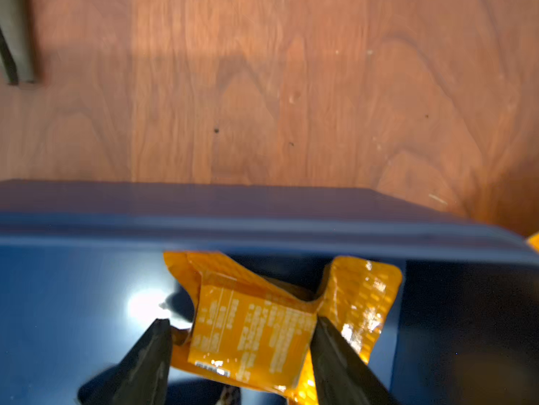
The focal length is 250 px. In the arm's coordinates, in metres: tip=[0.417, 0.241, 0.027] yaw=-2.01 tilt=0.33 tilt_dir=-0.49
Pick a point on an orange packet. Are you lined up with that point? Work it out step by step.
Orange packet: at (256, 331)
Where the gripper would land: (247, 334)
Error right in the image ~ 0.002 m
Error up in the image ~ 0.012 m
Image right, in the arm's axes = (cos(yaw), sin(yaw)) = (cos(-2.01), sin(-2.01)) = (-0.425, -0.905)
Image up, in the arm's axes = (-sin(yaw), cos(yaw)) = (0.905, -0.425)
Move = error right * image right + error up * image up = 0.002 * (-0.425, -0.905) + 0.012 * (0.905, -0.425) = (0.010, -0.007) m
New position = tip + move = (0.417, 0.241) + (0.010, -0.007) = (0.427, 0.234) m
Distance to move = sqrt(0.010**2 + (-0.007)**2) = 0.012 m
Lined up (within 0.02 m)? 0.012 < 0.02, so yes
